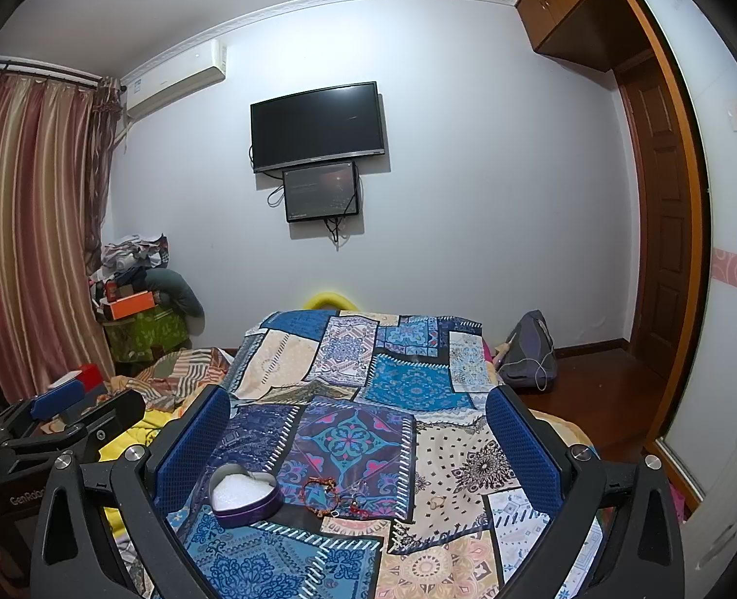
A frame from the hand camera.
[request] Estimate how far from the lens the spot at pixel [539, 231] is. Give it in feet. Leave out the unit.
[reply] 5.0
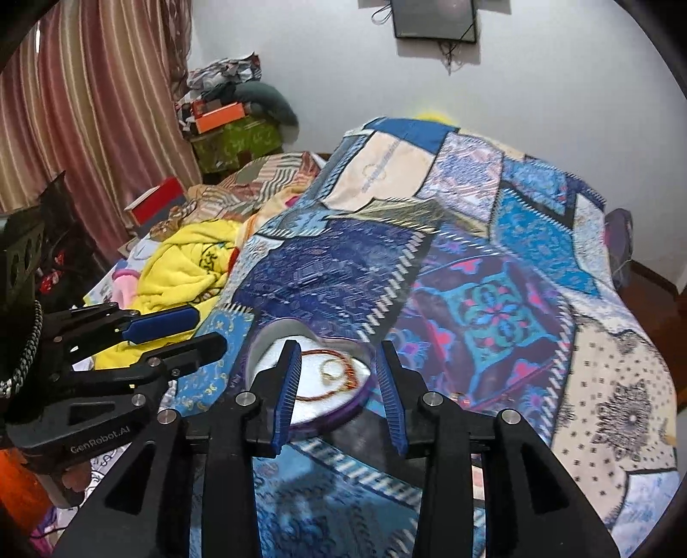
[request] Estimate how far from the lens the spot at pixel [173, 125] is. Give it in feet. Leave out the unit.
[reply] 4.2
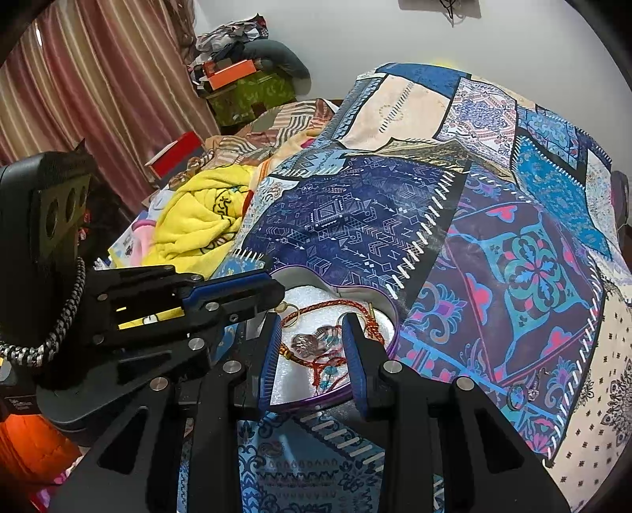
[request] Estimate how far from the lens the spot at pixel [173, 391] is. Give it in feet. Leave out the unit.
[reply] 0.2
